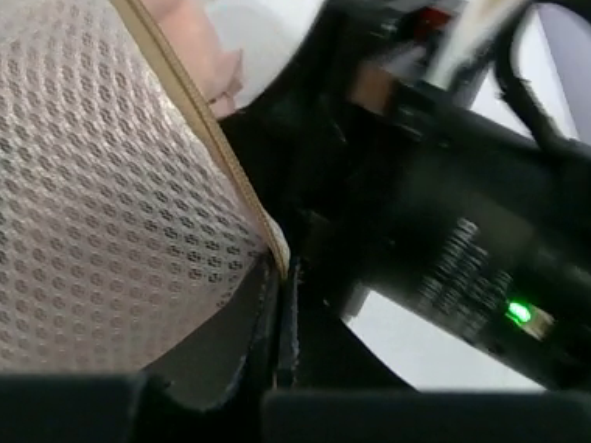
**Question:** Please tell me whether the spot at pixel (20, 209) or the spot at pixel (258, 341) is farther from the camera.
Options: the spot at pixel (258, 341) | the spot at pixel (20, 209)
**Answer:** the spot at pixel (20, 209)

**Question:** What distance is the laundry bag at (19, 207) from the camera at?
Options: 14cm | 9cm
**Answer:** 14cm

**Question:** Quick one: depth of the spot at pixel (199, 347)?
Options: 9cm | 4cm | 6cm
**Answer:** 9cm

**Question:** Depth of the spot at pixel (41, 72) from the viewer?
Options: 14cm | 25cm
**Answer:** 14cm

**Question:** What's the extra depth of the spot at pixel (106, 285) beyond the spot at pixel (521, 403)?
Options: 19cm | 31cm | 12cm
**Answer:** 12cm

**Question:** Report the depth value at the spot at pixel (248, 76).
Options: 9cm | 36cm | 18cm
**Answer:** 36cm

